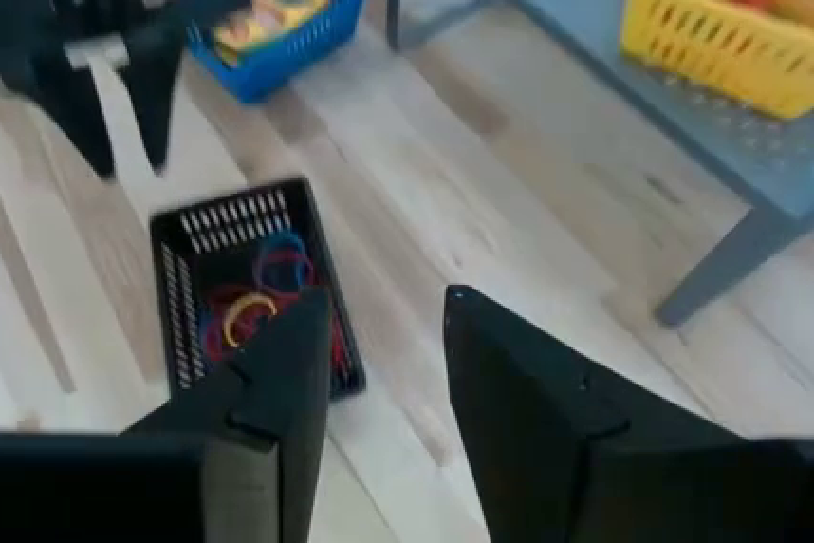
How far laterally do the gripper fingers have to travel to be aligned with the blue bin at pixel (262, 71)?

left by 7 centimeters

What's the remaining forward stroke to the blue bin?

42 centimeters

